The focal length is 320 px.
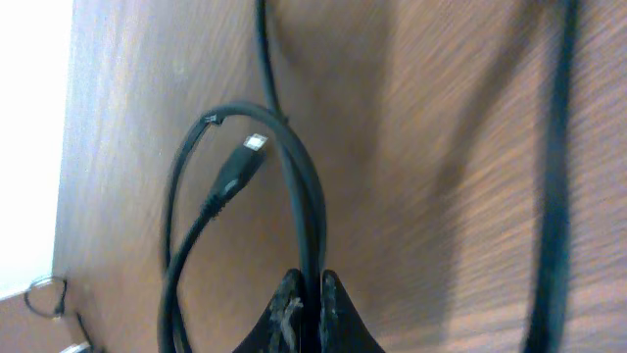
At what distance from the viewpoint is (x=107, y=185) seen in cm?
36.0

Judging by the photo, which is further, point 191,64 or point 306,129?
point 191,64

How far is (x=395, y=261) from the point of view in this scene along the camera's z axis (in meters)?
0.13

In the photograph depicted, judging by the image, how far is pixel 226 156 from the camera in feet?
0.63

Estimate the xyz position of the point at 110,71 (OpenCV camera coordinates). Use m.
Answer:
(-0.183, -0.095, 0.288)

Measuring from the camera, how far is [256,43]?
0.16 m

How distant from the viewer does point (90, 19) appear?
0.30 metres

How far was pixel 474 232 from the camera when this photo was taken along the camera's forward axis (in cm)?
10.4

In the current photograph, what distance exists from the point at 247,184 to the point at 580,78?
15.0 centimetres

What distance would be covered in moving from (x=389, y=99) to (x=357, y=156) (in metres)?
0.03

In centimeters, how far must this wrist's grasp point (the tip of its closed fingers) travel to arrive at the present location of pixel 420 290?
5.0

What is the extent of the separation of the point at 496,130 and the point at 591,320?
2.29 inches

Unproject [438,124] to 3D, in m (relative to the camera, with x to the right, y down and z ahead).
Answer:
(0.042, -0.017, 0.105)

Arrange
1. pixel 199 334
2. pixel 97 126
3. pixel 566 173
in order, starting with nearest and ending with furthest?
1. pixel 566 173
2. pixel 199 334
3. pixel 97 126

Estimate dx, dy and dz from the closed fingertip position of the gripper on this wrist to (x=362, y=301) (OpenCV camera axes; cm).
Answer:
(2.3, 2.1, 4.6)

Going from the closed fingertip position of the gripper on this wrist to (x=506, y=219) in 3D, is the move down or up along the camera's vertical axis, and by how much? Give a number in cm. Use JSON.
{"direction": "up", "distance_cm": 2.1}

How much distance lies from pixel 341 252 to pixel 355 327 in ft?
0.27

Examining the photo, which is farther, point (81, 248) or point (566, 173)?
point (81, 248)

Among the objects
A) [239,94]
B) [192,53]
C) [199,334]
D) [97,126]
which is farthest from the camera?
[97,126]

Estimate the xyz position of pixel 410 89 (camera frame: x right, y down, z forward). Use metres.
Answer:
(0.034, -0.029, 0.109)

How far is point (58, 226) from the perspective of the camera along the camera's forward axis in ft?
2.05

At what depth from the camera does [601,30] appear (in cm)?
7.6

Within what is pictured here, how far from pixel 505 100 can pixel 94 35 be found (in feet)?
1.16

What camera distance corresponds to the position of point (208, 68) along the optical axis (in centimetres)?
18.6

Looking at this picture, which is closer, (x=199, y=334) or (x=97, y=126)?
(x=199, y=334)

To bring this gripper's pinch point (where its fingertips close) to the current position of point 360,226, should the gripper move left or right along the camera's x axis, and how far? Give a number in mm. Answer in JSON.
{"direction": "right", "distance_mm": 21}

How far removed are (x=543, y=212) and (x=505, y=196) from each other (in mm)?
10
